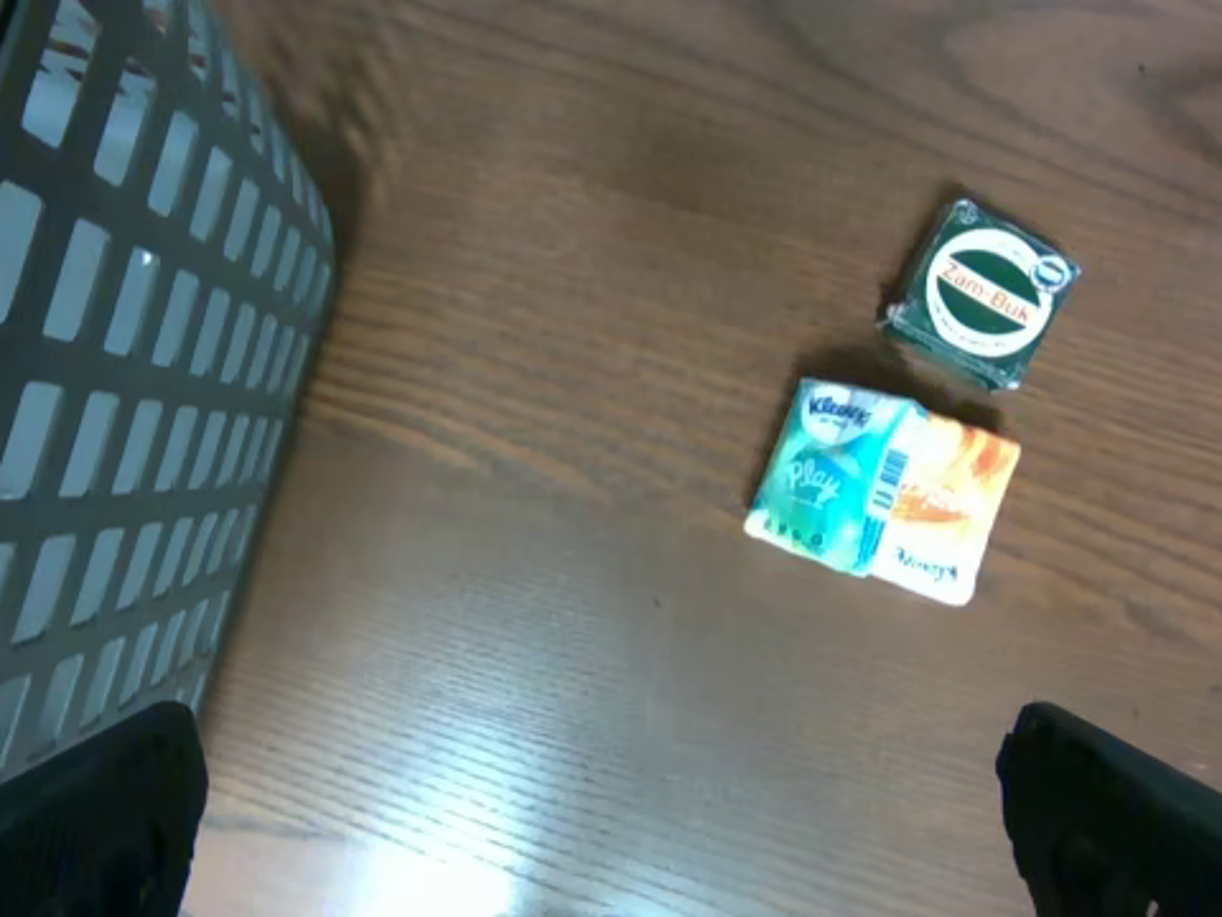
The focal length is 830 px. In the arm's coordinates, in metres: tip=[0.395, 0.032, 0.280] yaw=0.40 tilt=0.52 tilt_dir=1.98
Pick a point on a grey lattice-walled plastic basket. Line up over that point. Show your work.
Grey lattice-walled plastic basket: at (54, 230)
Going straight down, the gripper lands at: (593, 574)
Gap right in the image ≈ -0.112 m
Gap up in the image ≈ 0.084 m
Image right, in the arm's axes = (cos(yaw), sin(yaw)) = (cos(0.40), sin(0.40)) = (0.921, 0.389)
Image up, in the arm's axes = (-sin(yaw), cos(yaw)) = (-0.389, 0.921)
Move = gap right · image right + gap up · image up = -0.112 · (0.921, 0.389) + 0.084 · (-0.389, 0.921) = (-0.136, 0.034) m
New position = tip + move = (0.395, 0.032) + (-0.136, 0.034) = (0.259, 0.066) m
Length of the move = √((-0.136)² + 0.034²) = 0.140 m
Lined up already (within 0.02 m)? 0.140 ≥ 0.02, so no
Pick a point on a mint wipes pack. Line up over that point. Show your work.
Mint wipes pack: at (828, 492)
Going straight down, the gripper lands at: (593, 574)
Gap right in the image ≈ 0.096 m
Gap up in the image ≈ 0.037 m
Image right, in the arm's axes = (cos(yaw), sin(yaw)) = (cos(0.40), sin(0.40)) = (0.921, 0.389)
Image up, in the arm's axes = (-sin(yaw), cos(yaw)) = (-0.389, 0.921)
Move = gap right · image right + gap up · image up = 0.096 · (0.921, 0.389) + 0.037 · (-0.389, 0.921) = (0.074, 0.071) m
New position = tip + move = (0.395, 0.032) + (0.074, 0.071) = (0.469, 0.103) m
Length of the move = √(0.074² + 0.071²) = 0.103 m
Lined up already (within 0.02 m)? 0.103 ≥ 0.02, so no
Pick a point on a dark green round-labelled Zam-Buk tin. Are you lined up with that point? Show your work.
Dark green round-labelled Zam-Buk tin: at (991, 278)
Going straight down, the gripper lands at: (593, 574)
Gap right in the image ≈ 0.172 m
Gap up in the image ≈ 0.131 m
Image right, in the arm's axes = (cos(yaw), sin(yaw)) = (cos(0.40), sin(0.40)) = (0.921, 0.389)
Image up, in the arm's axes = (-sin(yaw), cos(yaw)) = (-0.389, 0.921)
Move = gap right · image right + gap up · image up = 0.172 · (0.921, 0.389) + 0.131 · (-0.389, 0.921) = (0.107, 0.188) m
New position = tip + move = (0.395, 0.032) + (0.107, 0.188) = (0.502, 0.220) m
Length of the move = √(0.107² + 0.188²) = 0.216 m
Lined up (within 0.02 m)? 0.216 ≥ 0.02, so no
